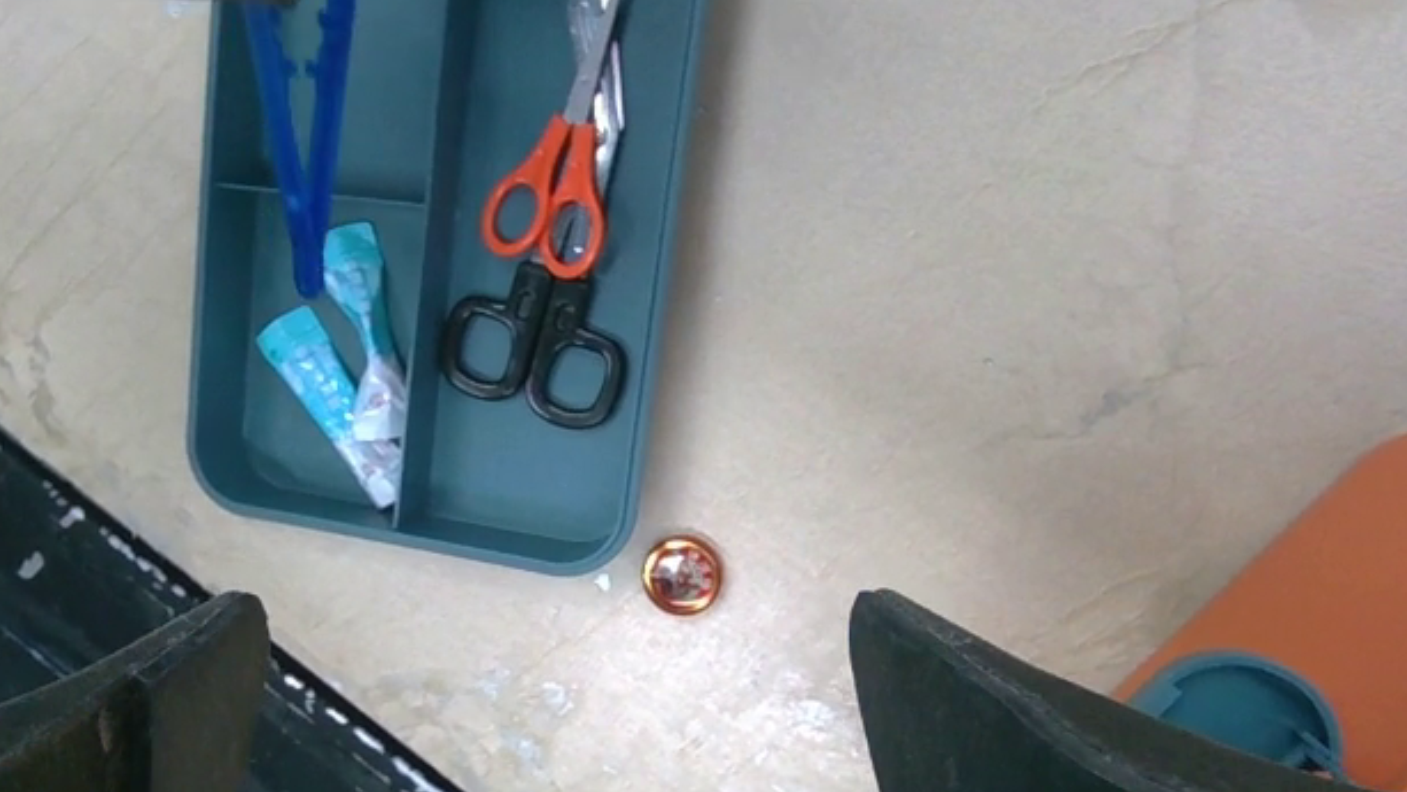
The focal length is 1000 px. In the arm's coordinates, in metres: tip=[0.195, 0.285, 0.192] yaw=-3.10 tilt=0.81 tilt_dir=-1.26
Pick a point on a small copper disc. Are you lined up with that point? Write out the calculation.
Small copper disc: pixel (680, 565)
Spot straight below the gripper: (717, 488)
Gap right in the image ≈ -0.011 m
Gap up in the image ≈ -0.025 m
Image right, in the arm's axes = (cos(yaw), sin(yaw)) = (cos(-3.10), sin(-3.10)) = (-0.999, -0.042)
Image up, in the arm's axes = (-sin(yaw), cos(yaw)) = (0.042, -0.999)
Move = gap right × image right + gap up × image up = -0.011 × (-0.999, -0.042) + (-0.025) × (0.042, -0.999) = (0.010, 0.025) m
Goal = tip + move = (0.195, 0.285) + (0.010, 0.025) = (0.205, 0.310) m
Distance to move = √(0.010² + 0.025²) = 0.027 m
Lined up (within 0.02 m)? 0.027 ≥ 0.02, so no
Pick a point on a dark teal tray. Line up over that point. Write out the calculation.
Dark teal tray: pixel (517, 485)
Spot straight below the gripper: (717, 488)
Gap right in the image ≈ -0.067 m
Gap up in the image ≈ 0.000 m
Image right, in the arm's axes = (cos(yaw), sin(yaw)) = (cos(-3.10), sin(-3.10)) = (-0.999, -0.042)
Image up, in the arm's axes = (-sin(yaw), cos(yaw)) = (0.042, -0.999)
Move = gap right × image right + gap up × image up = -0.067 × (-0.999, -0.042) + 0.000 × (0.042, -0.999) = (0.067, 0.003) m
Goal = tip + move = (0.195, 0.285) + (0.067, 0.003) = (0.262, 0.288) m
Distance to move = √(0.067² + 0.003²) = 0.067 m
Lined up before the move (within 0.02 m)? 0.067 ≥ 0.02, so no
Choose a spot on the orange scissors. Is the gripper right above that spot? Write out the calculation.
Orange scissors: pixel (552, 180)
Spot straight below the gripper: (717, 488)
Gap right in the image ≈ -0.052 m
Gap up in the image ≈ 0.098 m
Image right, in the arm's axes = (cos(yaw), sin(yaw)) = (cos(-3.10), sin(-3.10)) = (-0.999, -0.042)
Image up, in the arm's axes = (-sin(yaw), cos(yaw)) = (0.042, -0.999)
Move = gap right × image right + gap up × image up = -0.052 × (-0.999, -0.042) + 0.098 × (0.042, -0.999) = (0.056, -0.096) m
Goal = tip + move = (0.195, 0.285) + (0.056, -0.096) = (0.251, 0.189) m
Distance to move = √(0.056² + (-0.096)²) = 0.111 m
Lined up (within 0.02 m)? 0.111 ≥ 0.02, so no
